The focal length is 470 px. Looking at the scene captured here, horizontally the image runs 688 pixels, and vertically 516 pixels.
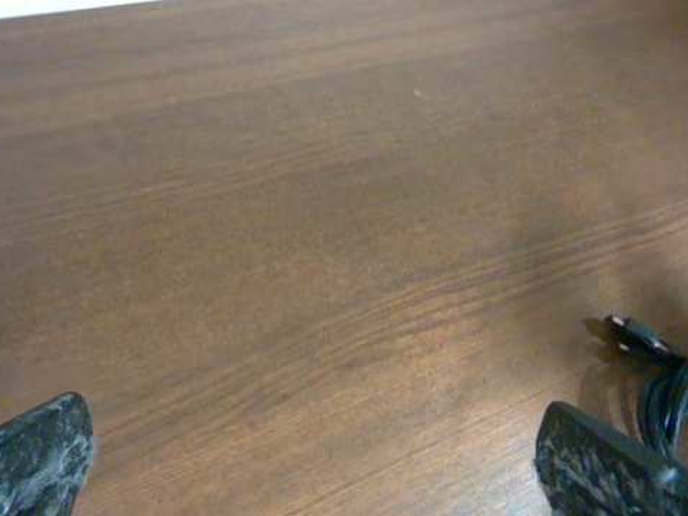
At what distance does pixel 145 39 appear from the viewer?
0.44 m

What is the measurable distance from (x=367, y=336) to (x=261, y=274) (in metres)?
0.09

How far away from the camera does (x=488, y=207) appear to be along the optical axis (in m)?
0.41

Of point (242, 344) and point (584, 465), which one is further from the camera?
point (242, 344)

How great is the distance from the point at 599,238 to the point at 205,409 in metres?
0.36

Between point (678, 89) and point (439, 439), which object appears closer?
point (439, 439)

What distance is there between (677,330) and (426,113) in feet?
0.94

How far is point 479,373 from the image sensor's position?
338mm

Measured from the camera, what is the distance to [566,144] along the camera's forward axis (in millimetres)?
475

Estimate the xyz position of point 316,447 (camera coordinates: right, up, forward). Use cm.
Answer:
(-1.8, -12.0, 29.2)

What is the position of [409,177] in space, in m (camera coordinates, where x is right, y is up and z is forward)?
(0.057, 0.072, 0.415)

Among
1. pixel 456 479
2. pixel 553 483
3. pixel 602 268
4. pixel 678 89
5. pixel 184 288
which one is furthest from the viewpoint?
pixel 678 89

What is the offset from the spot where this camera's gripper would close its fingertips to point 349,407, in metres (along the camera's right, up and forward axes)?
(0.008, -0.065, 0.213)

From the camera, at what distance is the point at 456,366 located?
0.34 metres

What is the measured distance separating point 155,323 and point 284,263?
10.1 cm

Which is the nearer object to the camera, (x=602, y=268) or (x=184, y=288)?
(x=184, y=288)

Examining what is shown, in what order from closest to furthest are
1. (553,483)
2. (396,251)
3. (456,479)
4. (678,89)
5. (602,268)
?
(553,483) → (456,479) → (396,251) → (602,268) → (678,89)

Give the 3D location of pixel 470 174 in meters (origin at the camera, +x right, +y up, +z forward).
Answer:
(0.115, 0.077, 0.431)

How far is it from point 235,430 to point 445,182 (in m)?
0.27

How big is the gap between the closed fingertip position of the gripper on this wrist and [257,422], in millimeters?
216

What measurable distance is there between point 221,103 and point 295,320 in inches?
8.54

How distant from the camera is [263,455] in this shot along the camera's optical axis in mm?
284

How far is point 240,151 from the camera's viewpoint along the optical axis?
1.293 feet

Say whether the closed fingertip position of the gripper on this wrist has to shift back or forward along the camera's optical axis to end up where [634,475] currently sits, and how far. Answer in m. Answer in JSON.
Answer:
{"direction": "back", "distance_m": 0.024}

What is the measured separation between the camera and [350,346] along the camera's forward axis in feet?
1.08

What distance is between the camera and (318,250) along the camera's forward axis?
362 millimetres

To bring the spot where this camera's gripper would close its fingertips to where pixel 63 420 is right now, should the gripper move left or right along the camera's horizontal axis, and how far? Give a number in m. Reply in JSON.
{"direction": "left", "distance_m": 0.046}
